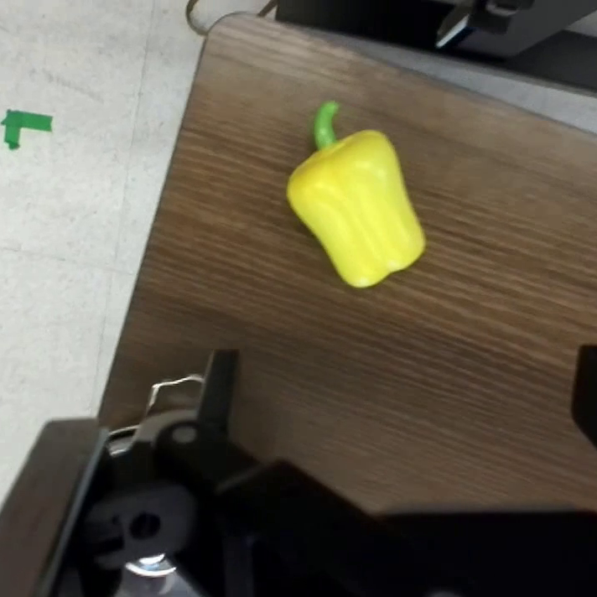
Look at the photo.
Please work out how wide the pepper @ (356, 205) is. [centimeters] 4.3
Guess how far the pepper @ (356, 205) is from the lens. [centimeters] 22.8
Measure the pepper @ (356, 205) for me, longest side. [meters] 0.063
